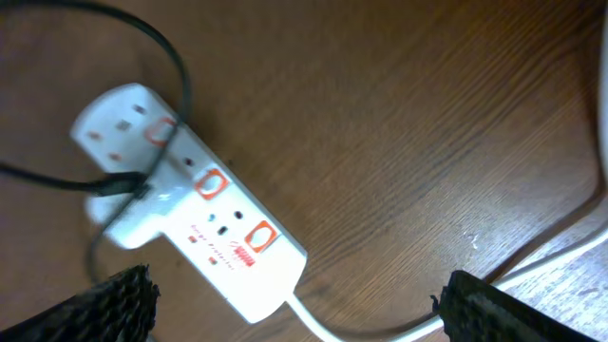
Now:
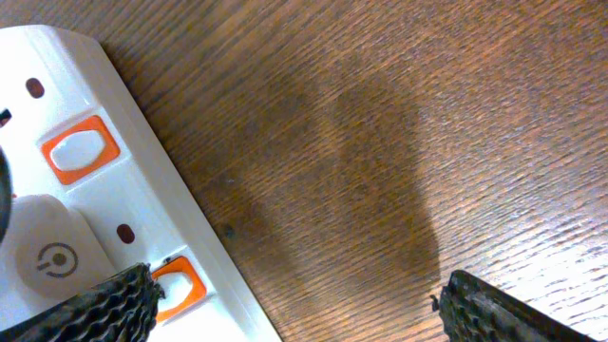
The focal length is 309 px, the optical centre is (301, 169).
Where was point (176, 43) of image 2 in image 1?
[190, 84]
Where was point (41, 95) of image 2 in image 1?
[142, 111]
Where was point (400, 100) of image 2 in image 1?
[291, 89]
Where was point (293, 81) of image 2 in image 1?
[246, 90]
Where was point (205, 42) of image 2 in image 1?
[204, 81]
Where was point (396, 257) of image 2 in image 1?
[306, 154]
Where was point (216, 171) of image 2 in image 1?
[219, 137]
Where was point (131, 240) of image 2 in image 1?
[191, 165]
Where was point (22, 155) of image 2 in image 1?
[137, 137]
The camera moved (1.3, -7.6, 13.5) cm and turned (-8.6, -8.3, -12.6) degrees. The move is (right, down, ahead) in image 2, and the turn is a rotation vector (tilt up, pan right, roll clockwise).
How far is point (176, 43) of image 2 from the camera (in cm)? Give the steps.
Match in image 1: (190, 84)
Lens distortion: small
With the camera's turn undone = (190, 84) rotated by (8.6, 8.3, 12.6) degrees = (260, 18)
Shift in x = 260 − 176 = 84 px
Pixels from centre = 260 − 301 = -41 px
Depth = (focal length × move right − pixels from centre × move ahead) / shift = (309 × 1.3 − (-41) × 13.5) / 84 = (401.7 − (-553.5)) / 84 = 955.2 / 84 = 11.4 cm
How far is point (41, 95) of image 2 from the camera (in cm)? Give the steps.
Match in image 1: (142, 111)
Lens distortion: small
With the camera's turn undone = (142, 111) rotated by (8.6, 8.3, 12.6) degrees = (210, 38)
Shift in x = 210 − 41 = 169 px
Pixels from centre = 210 − 301 = -91 px
Depth = (focal length × move right − pixels from centre × move ahead) / shift = (309 × 1.3 − (-91) × 13.5) / 169 = (401.7 − (-1228.5)) / 169 = 1630.2 / 169 = 9.6 cm
